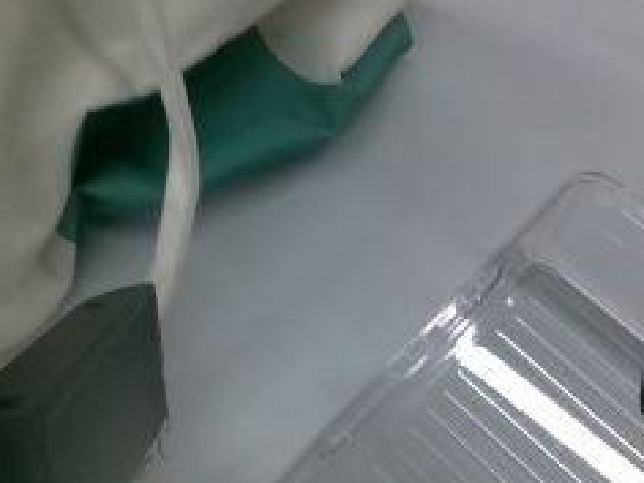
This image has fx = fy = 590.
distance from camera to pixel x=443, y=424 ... 9.2 in
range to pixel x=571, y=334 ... 9.4 in
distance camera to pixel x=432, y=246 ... 10.3 in
